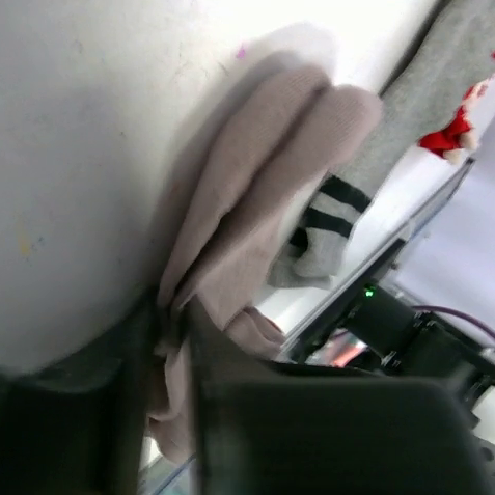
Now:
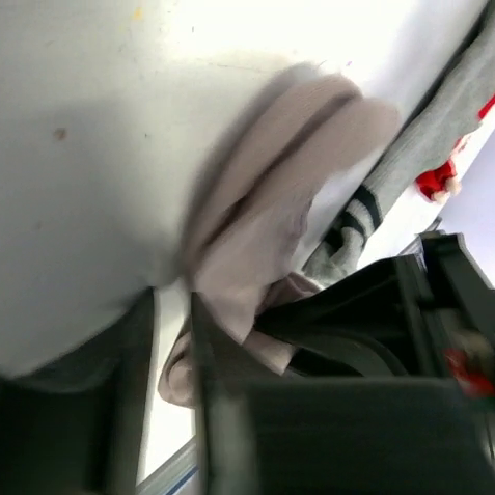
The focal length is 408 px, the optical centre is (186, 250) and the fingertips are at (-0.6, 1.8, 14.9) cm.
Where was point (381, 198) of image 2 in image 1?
[360, 182]
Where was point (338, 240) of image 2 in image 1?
[304, 241]
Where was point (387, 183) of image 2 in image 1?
[365, 164]
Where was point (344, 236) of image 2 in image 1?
[308, 238]
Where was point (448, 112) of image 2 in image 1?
[445, 64]
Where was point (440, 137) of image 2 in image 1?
[437, 94]
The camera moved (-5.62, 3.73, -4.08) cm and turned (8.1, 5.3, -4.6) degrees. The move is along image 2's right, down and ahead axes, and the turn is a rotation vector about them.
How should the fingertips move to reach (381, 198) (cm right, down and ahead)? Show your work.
Same point in image 1: (360, 182)
Lens distortion: small
With the camera's turn undone = (360, 182) rotated by (-8.1, -5.3, 4.6) degrees = (318, 254)
Parallax in x = 318 − 381 = -63 px
Pixels from centre = 318 − 186 = 132 px
Depth = (focal length × move right − pixels from centre × move ahead) / parallax = (408 × (-5.62) − 132 × (-4.08)) / (-63) = (-2292.96 − (-538.56)) / (-63) = -1754.4 / (-63) = 27.8 cm
Right of the camera = (x − centre x) × depth / focal length = (381 − 186) × 27.8 / 408 = 13.3 cm
Down from the camera = (y − centre y) × depth / focal length = (198 − 250) × 27.8 / 408 = -3.5 cm
Offset = (right, down, depth) − fingertips = (13.3, -3.5, 27.8) − (-0.6, 1.8, 14.9) = (13.9, -5.3, 12.9) cm
Is that point where the fingertips would close? no
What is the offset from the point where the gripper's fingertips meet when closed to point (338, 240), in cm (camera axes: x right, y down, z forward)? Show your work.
Same point in image 1: (304, 241)
Lens distortion: small
With the camera's turn undone = (304, 241) rotated by (-8.1, -5.3, 4.6) degrees = (263, 306)
Parallax in x = 263 − 338 = -75 px
Pixels from centre = 263 − 186 = 77 px
Depth = (focal length × move right − pixels from centre × move ahead) / parallax = (408 × (-5.62) − 77 × (-4.08)) / (-75) = (-2292.96 − (-314.16)) / (-75) = -1978.8 / (-75) = 26.4 cm
Right of the camera = (x − centre x) × depth / focal length = (338 − 186) × 26.4 / 408 = 9.8 cm
Down from the camera = (y − centre y) × depth / focal length = (240 − 250) × 26.4 / 408 = -0.6 cm
Offset = (right, down, depth) − fingertips = (9.8, -0.6, 26.4) − (-0.6, 1.8, 14.9) = (10.4, -2.4, 11.5) cm
Is that point where the fingertips would close? no
